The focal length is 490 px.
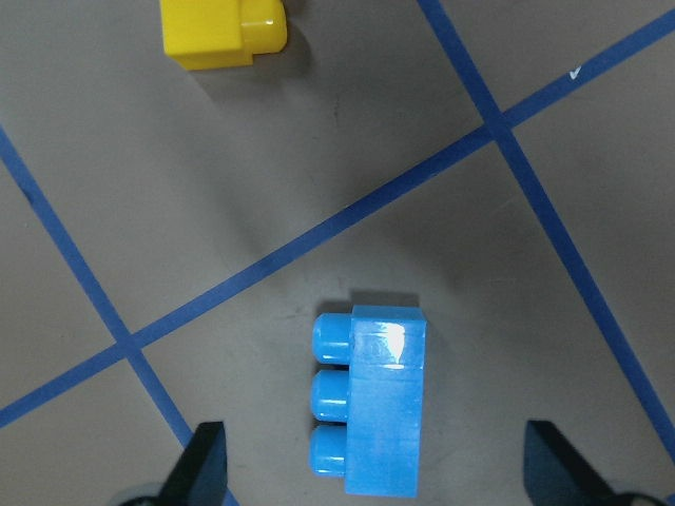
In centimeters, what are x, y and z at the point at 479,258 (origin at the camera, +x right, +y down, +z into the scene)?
(7.5, 0.2, 26.5)

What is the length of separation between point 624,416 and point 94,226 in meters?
0.314

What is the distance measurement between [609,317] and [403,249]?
118 millimetres

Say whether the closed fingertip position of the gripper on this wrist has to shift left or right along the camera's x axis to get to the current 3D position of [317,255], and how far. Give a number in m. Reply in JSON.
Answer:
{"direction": "left", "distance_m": 0.025}

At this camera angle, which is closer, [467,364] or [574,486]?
[574,486]

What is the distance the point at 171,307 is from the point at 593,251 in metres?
0.233

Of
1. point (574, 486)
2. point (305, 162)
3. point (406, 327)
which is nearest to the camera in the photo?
point (574, 486)

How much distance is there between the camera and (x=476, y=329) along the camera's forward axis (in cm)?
27.0

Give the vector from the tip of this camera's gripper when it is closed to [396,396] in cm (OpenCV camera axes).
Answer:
(1.5, 1.3, 8.4)

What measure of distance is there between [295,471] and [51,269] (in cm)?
18.2

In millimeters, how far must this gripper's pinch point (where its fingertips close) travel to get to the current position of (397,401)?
87

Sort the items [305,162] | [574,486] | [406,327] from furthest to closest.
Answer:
1. [305,162]
2. [406,327]
3. [574,486]

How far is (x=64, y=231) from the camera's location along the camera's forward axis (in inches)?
10.82

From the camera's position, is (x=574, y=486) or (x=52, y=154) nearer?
(x=574, y=486)

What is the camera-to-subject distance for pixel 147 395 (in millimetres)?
284

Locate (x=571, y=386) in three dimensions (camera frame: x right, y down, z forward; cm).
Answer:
(12.8, 7.3, 27.1)

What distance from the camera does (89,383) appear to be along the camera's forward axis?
284 millimetres

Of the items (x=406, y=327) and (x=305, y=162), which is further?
(x=305, y=162)

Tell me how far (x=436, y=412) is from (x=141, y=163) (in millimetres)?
214

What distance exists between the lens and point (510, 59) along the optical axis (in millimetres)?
253

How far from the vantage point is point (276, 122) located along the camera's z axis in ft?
0.861

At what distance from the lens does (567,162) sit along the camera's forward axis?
25.7 cm

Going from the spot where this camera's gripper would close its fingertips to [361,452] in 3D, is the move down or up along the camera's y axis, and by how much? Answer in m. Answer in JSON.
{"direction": "down", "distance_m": 0.043}

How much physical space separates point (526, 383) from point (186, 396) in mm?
193

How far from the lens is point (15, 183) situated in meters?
0.272

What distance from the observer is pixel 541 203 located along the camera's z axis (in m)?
0.259

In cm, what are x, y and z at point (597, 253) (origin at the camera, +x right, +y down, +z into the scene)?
(13.8, -0.1, 26.2)
